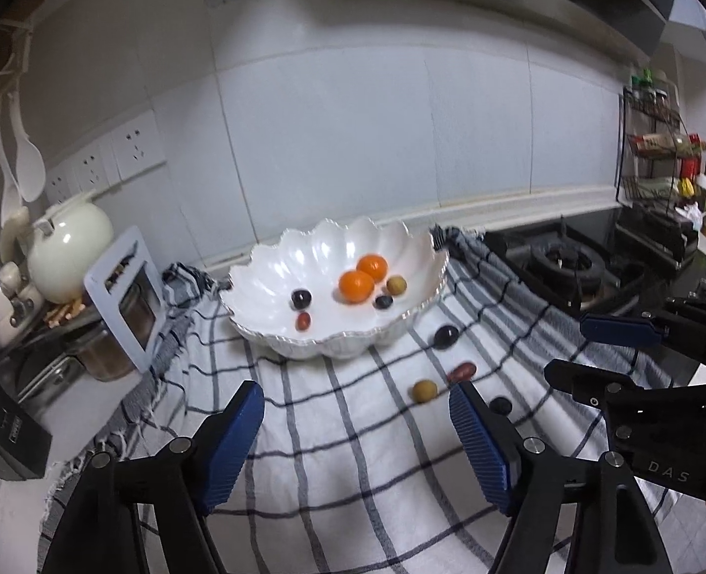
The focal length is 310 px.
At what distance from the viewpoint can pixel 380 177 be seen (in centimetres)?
50.2

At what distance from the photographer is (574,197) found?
24.43 inches

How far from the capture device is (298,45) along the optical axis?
13.74 inches

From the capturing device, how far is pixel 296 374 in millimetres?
322

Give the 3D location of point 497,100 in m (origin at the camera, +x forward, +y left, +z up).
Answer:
(0.467, -0.281, 0.371)

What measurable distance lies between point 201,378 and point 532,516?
14.39 inches

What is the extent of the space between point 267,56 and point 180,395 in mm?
481

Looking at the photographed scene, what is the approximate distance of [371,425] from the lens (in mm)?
257

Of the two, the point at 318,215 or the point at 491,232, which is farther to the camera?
the point at 318,215

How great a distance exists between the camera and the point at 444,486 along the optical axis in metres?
0.197

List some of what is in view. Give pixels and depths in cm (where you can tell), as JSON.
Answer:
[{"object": "white scalloped bowl", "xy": [261, 265], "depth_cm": 43.7}, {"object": "dark plum", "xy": [445, 336], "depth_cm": 31.5}, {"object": "white rack", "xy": [127, 295]}, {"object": "gas hob", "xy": [565, 265], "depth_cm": 35.4}, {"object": "checked cloth", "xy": [340, 473], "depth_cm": 22.0}, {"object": "red date", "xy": [461, 372], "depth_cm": 27.8}]

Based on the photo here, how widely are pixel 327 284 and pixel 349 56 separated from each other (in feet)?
1.207

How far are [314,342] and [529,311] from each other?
245 mm

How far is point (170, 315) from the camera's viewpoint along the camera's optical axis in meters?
0.411

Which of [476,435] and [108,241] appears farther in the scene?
[108,241]

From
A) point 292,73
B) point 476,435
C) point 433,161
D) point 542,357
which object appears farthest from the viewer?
point 433,161

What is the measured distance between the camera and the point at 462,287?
15.26 inches

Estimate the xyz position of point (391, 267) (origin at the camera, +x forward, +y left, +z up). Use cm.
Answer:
(45.2, -5.7, 2.9)
